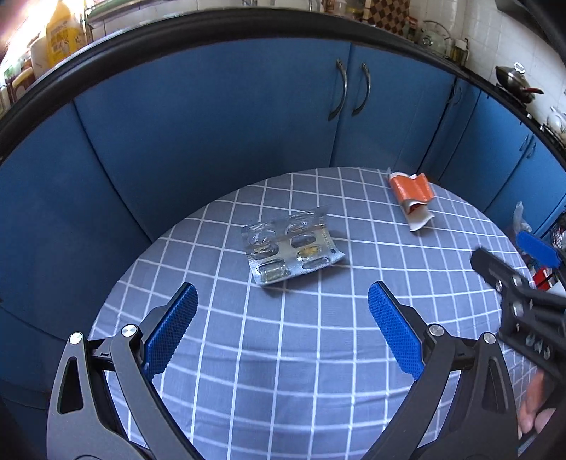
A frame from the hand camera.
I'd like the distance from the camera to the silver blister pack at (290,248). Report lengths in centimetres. 17.1 centimetres.
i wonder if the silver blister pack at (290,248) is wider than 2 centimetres Yes.
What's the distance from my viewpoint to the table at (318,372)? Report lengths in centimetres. 12.3 centimetres.
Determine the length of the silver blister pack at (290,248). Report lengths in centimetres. 7.1 centimetres.
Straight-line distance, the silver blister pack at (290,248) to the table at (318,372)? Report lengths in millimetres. 96 millimetres.
